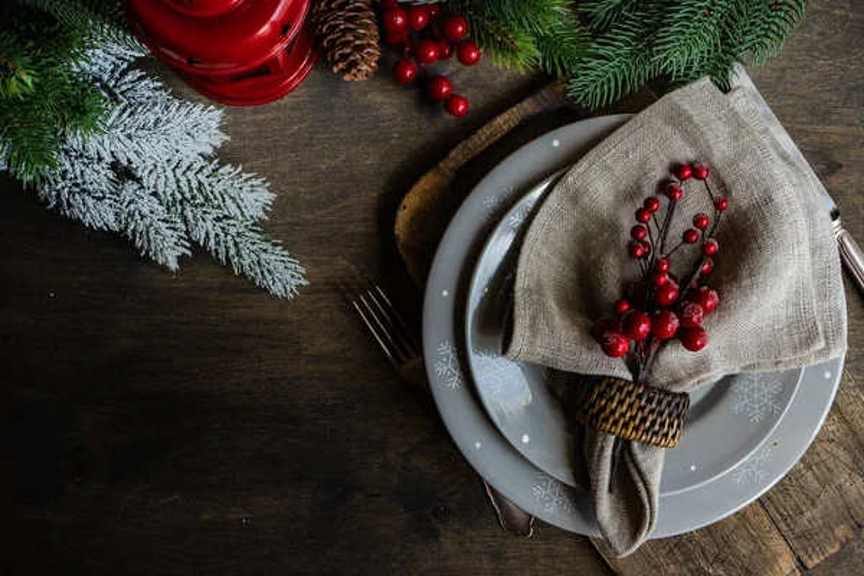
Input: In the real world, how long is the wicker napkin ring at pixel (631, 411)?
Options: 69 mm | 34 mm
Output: 69 mm
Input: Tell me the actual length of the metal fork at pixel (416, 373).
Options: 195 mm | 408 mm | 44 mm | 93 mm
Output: 195 mm
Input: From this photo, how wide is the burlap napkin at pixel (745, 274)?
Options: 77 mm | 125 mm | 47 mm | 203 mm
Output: 203 mm
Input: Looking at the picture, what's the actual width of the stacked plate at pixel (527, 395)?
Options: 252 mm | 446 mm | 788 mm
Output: 252 mm
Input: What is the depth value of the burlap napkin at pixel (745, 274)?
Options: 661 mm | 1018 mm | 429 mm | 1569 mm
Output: 661 mm
